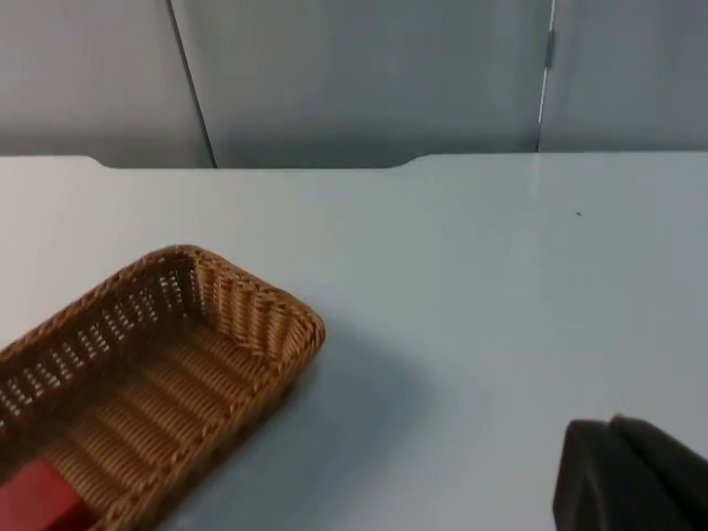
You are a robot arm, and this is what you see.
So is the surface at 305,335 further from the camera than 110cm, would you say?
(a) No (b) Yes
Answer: (a) No
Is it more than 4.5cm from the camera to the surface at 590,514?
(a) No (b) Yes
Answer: (b) Yes
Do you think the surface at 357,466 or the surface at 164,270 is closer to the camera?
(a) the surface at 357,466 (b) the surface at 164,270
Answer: (a) the surface at 357,466
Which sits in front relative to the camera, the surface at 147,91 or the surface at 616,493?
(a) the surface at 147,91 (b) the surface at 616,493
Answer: (b) the surface at 616,493
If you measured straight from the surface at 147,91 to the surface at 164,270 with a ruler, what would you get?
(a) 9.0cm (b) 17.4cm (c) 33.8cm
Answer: (c) 33.8cm
